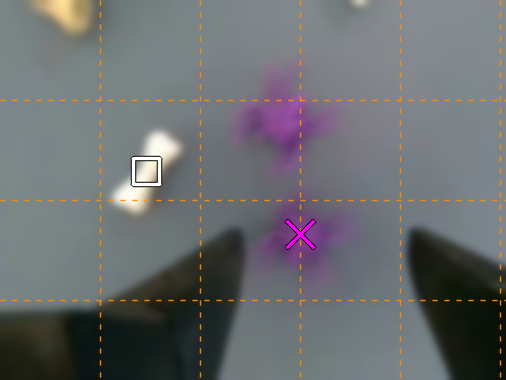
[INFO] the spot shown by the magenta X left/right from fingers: left 0.8 cm
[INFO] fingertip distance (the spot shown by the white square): 6.1 cm
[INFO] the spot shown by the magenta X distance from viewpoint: 11.8 cm
